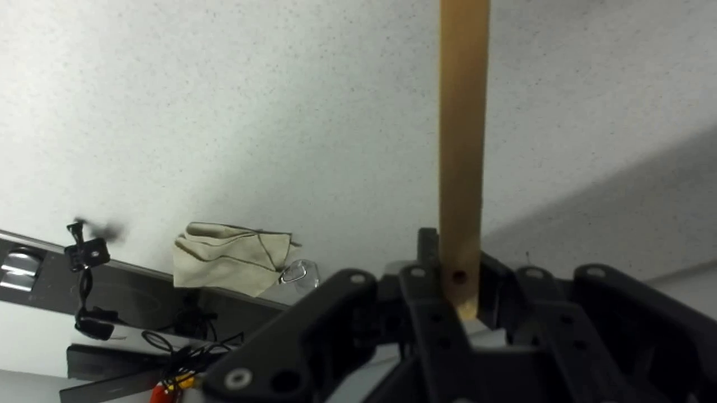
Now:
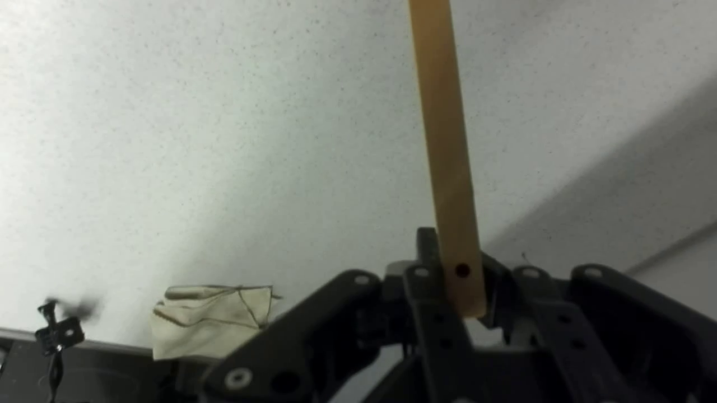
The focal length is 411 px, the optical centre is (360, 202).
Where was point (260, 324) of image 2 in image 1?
[276, 268]
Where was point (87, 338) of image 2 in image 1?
[113, 258]
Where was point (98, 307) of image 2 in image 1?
[123, 232]
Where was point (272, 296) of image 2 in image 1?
[291, 243]
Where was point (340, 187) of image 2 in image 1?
[371, 145]
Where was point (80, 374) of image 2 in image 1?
[107, 288]
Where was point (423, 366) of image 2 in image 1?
on the gripper
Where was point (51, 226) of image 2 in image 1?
[77, 151]
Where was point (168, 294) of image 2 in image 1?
[189, 229]
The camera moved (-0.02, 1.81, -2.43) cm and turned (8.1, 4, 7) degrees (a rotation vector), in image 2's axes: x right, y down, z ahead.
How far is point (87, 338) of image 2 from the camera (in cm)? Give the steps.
In image 1: (113, 258)
Lens distortion: small
With the camera's turn undone = (113, 258) rotated by (-8.1, -4, -7) degrees = (75, 357)
Disparity in y = 357 - 338 = 19 px
Pixels from centre = 357 - 202 = 155 px
Depth = (focal length * move down - pixels from centre * move ahead) / disparity = (411 * 1.81 - 155 * (-2.43)) / 19 = (743.91 - (-376.65)) / 19 = 1120.56 / 19 = 59.0 cm
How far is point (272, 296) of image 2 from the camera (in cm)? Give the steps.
In image 1: (291, 243)
Lens distortion: small
With the camera's turn undone = (291, 243) rotated by (-8.1, -4, -7) degrees = (268, 314)
Disparity in y = 314 - 296 = 18 px
Pixels from centre = 314 - 202 = 112 px
Depth = (focal length * move down - pixels from centre * move ahead) / disparity = (411 * 1.81 - 112 * (-2.43)) / 18 = (743.91 - (-272.16)) / 18 = 1016.07 / 18 = 56.4 cm
